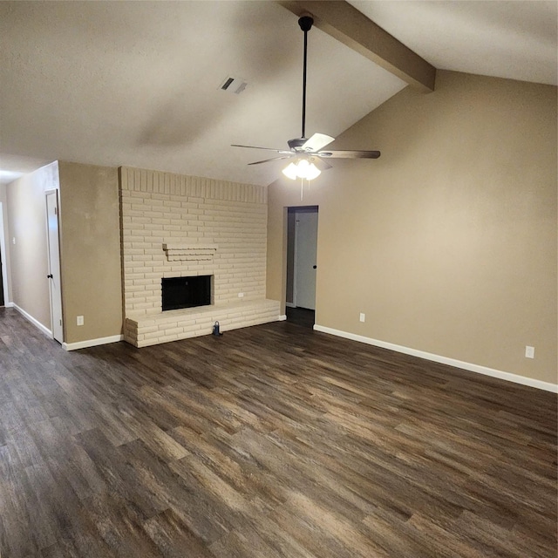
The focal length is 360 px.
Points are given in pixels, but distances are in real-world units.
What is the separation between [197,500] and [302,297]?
17.5ft

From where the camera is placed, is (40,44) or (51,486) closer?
(51,486)

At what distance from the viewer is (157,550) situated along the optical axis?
1.72 metres

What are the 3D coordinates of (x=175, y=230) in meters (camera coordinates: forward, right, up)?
(5.29, -1.50, 0.70)

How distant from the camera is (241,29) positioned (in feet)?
9.64

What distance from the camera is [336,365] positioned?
165 inches

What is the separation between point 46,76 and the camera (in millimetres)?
2971

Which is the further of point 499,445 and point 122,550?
point 499,445

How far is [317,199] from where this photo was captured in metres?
5.50

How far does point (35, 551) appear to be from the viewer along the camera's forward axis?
5.58ft

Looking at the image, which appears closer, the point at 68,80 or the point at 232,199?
the point at 68,80

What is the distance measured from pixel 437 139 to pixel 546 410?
118 inches

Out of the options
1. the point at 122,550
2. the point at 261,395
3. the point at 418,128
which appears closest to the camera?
the point at 122,550

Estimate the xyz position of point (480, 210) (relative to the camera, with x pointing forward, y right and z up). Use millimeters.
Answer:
(3945, 2185, 741)

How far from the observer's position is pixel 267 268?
21.5 ft

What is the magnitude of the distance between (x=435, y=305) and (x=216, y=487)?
3.28 metres

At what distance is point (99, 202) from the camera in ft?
15.2

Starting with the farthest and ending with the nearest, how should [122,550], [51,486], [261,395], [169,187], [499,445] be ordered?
1. [169,187]
2. [261,395]
3. [499,445]
4. [51,486]
5. [122,550]

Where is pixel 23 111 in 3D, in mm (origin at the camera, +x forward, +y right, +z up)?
(3324, -2334, 1531)

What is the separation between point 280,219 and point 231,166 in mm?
1286

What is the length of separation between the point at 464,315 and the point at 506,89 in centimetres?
238

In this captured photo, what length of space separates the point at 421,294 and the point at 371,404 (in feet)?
5.88

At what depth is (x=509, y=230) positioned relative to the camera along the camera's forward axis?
3758 millimetres
